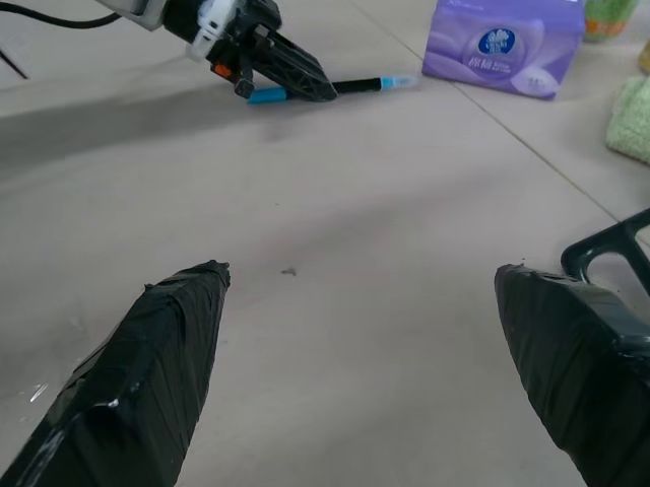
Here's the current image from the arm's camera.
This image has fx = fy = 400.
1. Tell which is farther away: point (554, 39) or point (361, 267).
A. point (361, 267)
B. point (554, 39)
B
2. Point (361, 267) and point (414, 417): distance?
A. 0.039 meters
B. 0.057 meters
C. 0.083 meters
C
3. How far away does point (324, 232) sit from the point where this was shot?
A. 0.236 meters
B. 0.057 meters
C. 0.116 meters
A
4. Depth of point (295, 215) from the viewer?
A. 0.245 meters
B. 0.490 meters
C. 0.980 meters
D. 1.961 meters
A
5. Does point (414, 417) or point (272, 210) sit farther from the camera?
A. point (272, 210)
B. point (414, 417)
A
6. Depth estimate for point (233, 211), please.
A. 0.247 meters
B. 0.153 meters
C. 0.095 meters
A
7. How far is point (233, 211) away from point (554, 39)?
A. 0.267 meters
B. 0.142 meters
A
